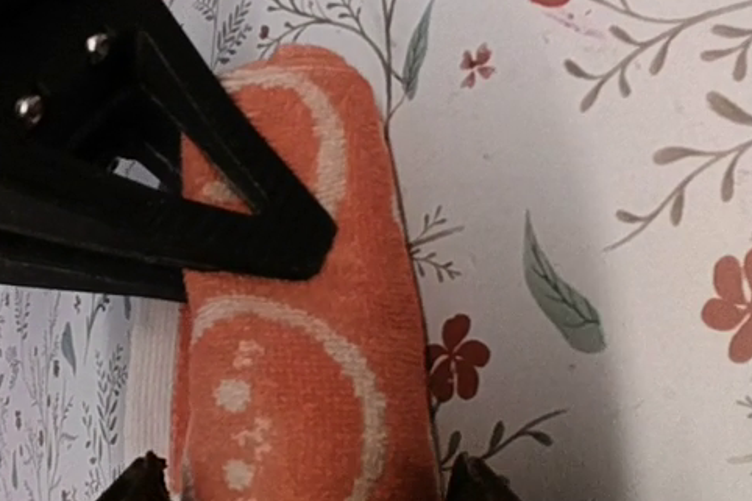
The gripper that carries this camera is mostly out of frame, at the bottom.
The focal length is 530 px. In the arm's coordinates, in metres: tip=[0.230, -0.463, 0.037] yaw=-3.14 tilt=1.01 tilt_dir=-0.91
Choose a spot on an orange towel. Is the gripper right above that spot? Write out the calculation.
Orange towel: pixel (305, 458)
Spot straight below the gripper: (308, 485)
Gap right in the picture ≈ 0.010 m
Gap up in the picture ≈ 0.008 m
Picture right, in the arm's axes = (cos(yaw), sin(yaw)) = (cos(-3.14), sin(-3.14)) = (-1.000, -0.002)
Picture up, in the arm's axes = (-sin(yaw), cos(yaw)) = (0.002, -1.000)
Move = gap right · picture right + gap up · picture up = 0.010 · (-1.000, -0.002) + 0.008 · (0.002, -1.000) = (-0.010, -0.008) m
Target = tip + move = (0.230, -0.463) + (-0.010, -0.008) = (0.220, -0.471) m
Distance to move = √((-0.010)² + (-0.008)²) = 0.013 m
Lined up (within 0.02 m)? 0.013 < 0.02, so yes
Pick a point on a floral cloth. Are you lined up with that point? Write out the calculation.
Floral cloth: pixel (576, 24)
Spot straight below the gripper: (308, 485)
Gap right in the picture ≈ 0.055 m
Gap up in the picture ≈ 0.094 m
Picture right, in the arm's axes = (cos(yaw), sin(yaw)) = (cos(-3.14), sin(-3.14)) = (-1.000, -0.002)
Picture up, in the arm's axes = (-sin(yaw), cos(yaw)) = (0.002, -1.000)
Move = gap right · picture right + gap up · picture up = 0.055 · (-1.000, -0.002) + 0.094 · (0.002, -1.000) = (-0.055, -0.094) m
Target = tip + move = (0.230, -0.463) + (-0.055, -0.094) = (0.175, -0.557) m
Distance to move = √((-0.055)² + (-0.094)²) = 0.109 m
Lined up (within 0.02 m)? 0.109 ≥ 0.02, so no
